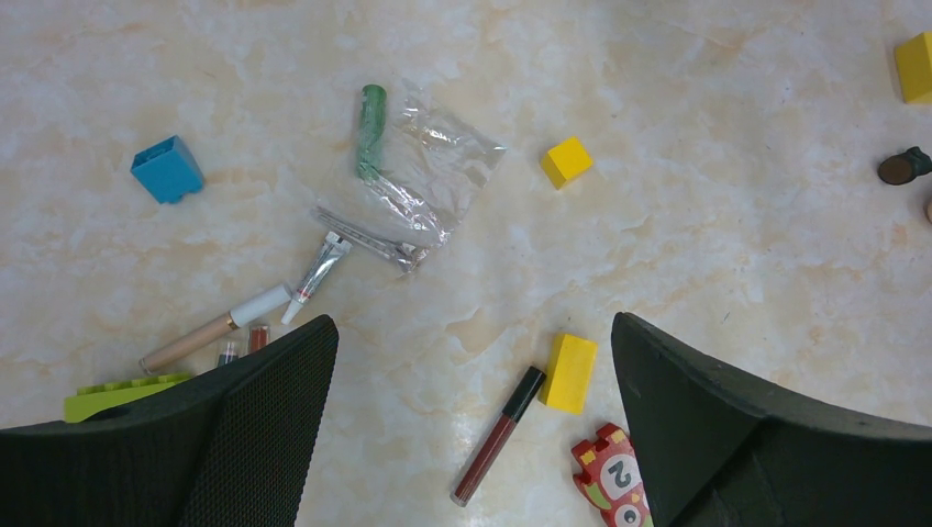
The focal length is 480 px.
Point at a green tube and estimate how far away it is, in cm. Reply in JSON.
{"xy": [372, 130], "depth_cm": 34.1}
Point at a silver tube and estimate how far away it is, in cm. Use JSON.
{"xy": [320, 267], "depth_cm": 33.0}
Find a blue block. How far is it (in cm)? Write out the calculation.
Location: (167, 167)
Opposite edges: (152, 146), (181, 200)
Size in the image = √((181 - 152)² + (200 - 146)²) = 61 px
Real size ≈ 4.1 cm
Distance = focal length × real size / size in the image = 480 × 4.1 / 61 = 32.3 cm
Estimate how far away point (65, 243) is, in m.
0.33
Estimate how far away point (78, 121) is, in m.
0.34
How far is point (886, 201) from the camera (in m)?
0.38
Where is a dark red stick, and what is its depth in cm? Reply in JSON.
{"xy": [499, 434], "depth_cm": 32.0}
